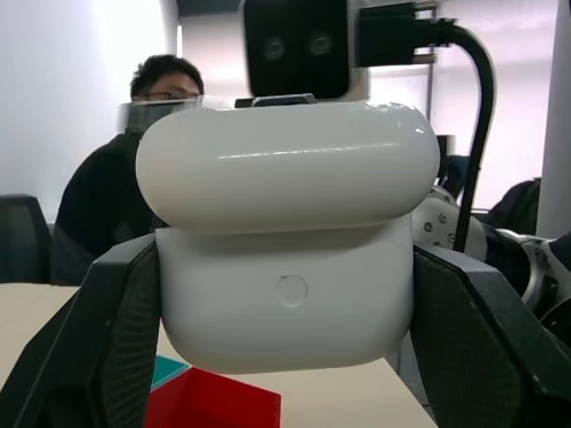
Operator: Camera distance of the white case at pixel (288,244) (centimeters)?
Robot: That's 8.7 cm.
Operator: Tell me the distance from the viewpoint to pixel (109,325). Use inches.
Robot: Depth: 2.5 in.
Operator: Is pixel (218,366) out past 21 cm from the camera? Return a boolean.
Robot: false
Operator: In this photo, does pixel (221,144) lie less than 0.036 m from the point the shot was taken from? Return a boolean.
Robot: false
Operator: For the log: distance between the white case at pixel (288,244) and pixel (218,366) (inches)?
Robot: I'd say 1.1 in.
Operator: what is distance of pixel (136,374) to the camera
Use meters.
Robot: Close to 0.072 m.
